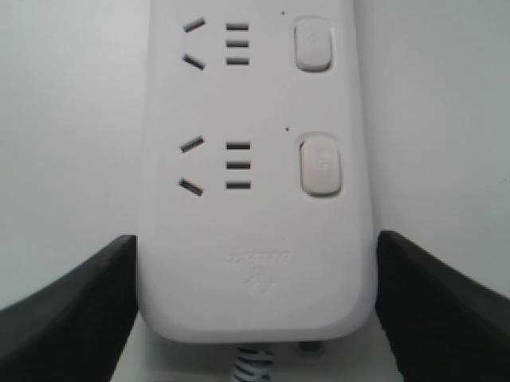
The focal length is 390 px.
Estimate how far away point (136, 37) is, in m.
0.157
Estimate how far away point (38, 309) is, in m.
0.076
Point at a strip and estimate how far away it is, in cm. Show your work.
Pixel: (255, 238)
Endpoints: (145, 171), (367, 171)
Apparent size = 367 - 145 = 222 px
True size ≈ 6.3 cm
Distance from the camera = focal length · true size / apparent size = 390 · 6.3 / 222 = 11.1 cm
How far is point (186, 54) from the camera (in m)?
0.115
